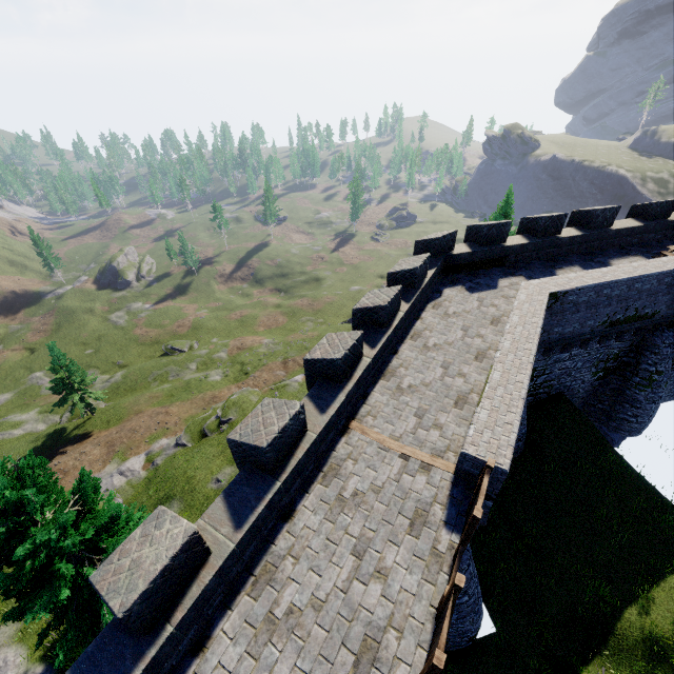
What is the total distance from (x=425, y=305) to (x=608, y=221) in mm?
11020

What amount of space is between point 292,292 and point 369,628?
6927cm

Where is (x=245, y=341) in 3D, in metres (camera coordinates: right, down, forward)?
(-14.25, 0.74, 52.72)

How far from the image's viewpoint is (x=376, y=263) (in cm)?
7856

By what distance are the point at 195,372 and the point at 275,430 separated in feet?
145

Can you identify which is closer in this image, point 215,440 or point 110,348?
point 215,440

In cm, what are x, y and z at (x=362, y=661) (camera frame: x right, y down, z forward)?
(43, 540, 560)

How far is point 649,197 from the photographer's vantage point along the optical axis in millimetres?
74375

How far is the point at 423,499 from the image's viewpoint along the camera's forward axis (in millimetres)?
7637

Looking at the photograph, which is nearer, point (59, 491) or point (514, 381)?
point (514, 381)

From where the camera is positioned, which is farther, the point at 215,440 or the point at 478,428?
the point at 215,440

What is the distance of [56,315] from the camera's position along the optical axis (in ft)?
213

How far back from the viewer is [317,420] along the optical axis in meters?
8.20

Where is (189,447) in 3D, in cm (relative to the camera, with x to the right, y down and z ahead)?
(-1306, 971, 2973)

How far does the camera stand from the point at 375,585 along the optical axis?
6418 millimetres

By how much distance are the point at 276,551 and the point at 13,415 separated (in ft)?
178

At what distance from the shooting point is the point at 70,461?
104ft

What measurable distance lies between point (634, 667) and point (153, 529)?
48.0 feet

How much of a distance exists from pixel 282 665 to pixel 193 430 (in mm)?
28371

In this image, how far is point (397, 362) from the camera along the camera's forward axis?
36.8ft

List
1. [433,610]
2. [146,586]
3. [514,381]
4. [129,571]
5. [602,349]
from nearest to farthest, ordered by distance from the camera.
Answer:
[146,586] → [129,571] → [433,610] → [514,381] → [602,349]

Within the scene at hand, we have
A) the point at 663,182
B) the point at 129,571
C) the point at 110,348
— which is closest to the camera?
the point at 129,571

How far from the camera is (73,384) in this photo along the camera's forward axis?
35.3 meters
